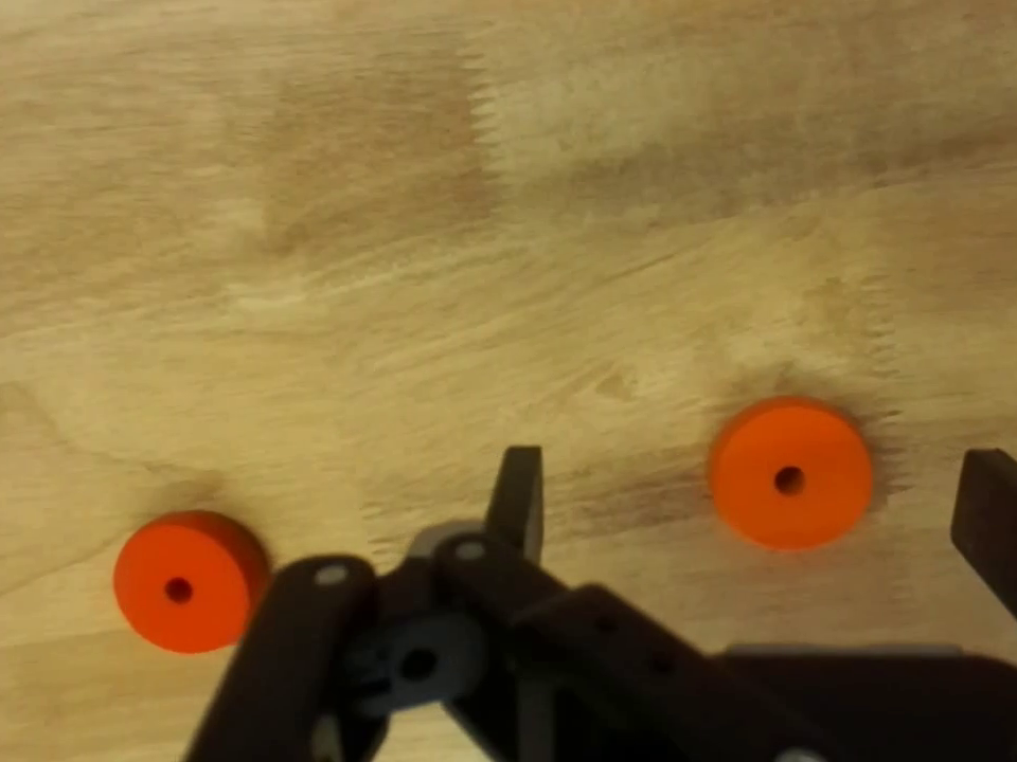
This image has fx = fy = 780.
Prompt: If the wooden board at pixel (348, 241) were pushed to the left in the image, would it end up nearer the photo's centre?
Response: no

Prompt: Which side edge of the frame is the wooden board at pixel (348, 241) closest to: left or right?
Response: left

